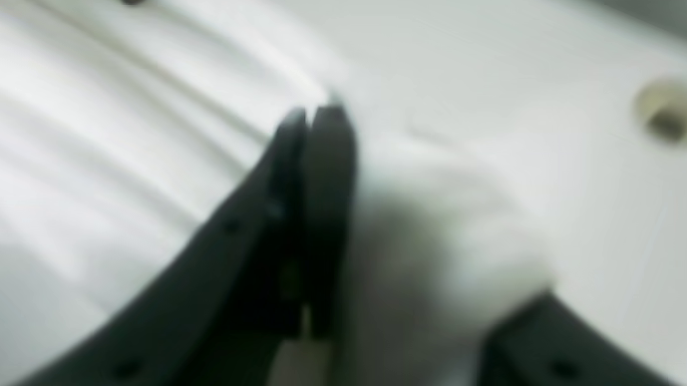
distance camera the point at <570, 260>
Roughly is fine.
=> 41 cm.
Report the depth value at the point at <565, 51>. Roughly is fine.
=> It's 46 cm away.
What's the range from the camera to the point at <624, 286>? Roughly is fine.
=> Approximately 40 cm.
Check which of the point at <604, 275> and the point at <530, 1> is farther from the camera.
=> That would be the point at <530, 1>.
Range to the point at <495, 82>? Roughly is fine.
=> About 46 cm from the camera.
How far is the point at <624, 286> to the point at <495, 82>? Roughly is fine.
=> About 19 cm.
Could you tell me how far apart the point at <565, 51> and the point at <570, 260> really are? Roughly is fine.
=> My estimate is 18 cm.
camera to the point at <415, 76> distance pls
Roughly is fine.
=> About 45 cm from the camera.
